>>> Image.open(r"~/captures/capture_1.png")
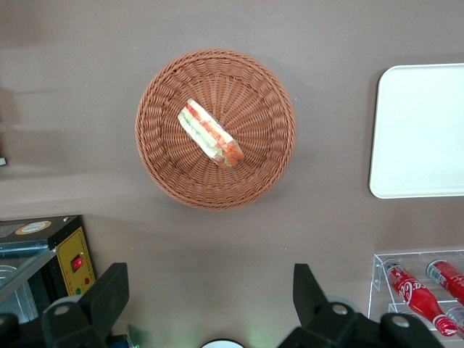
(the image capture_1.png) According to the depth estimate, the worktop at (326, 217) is 24.2 inches from the camera.
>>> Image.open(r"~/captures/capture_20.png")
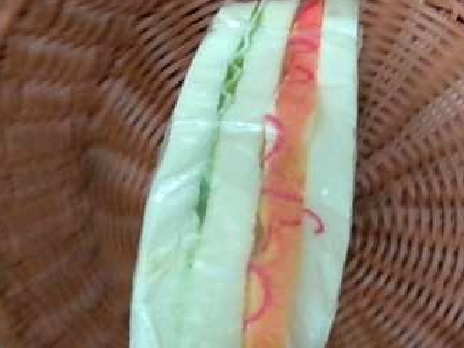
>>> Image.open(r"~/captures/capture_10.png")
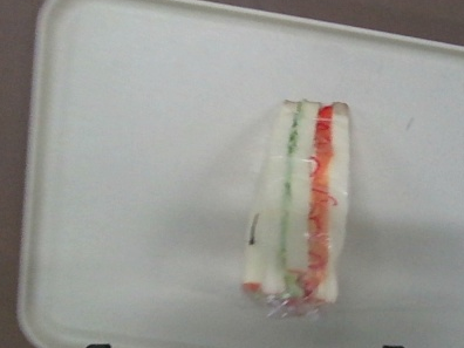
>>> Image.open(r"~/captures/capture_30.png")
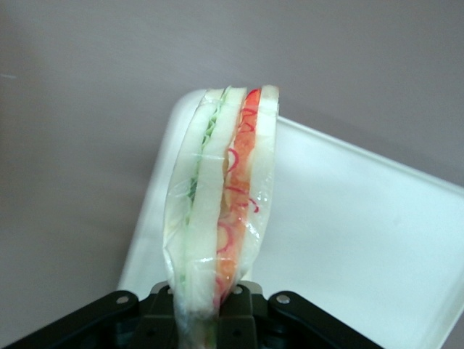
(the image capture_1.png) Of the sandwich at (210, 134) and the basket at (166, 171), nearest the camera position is the sandwich.
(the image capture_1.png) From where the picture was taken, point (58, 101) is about 21.6 inches away.
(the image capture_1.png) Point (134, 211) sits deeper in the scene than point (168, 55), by 3.2 inches.
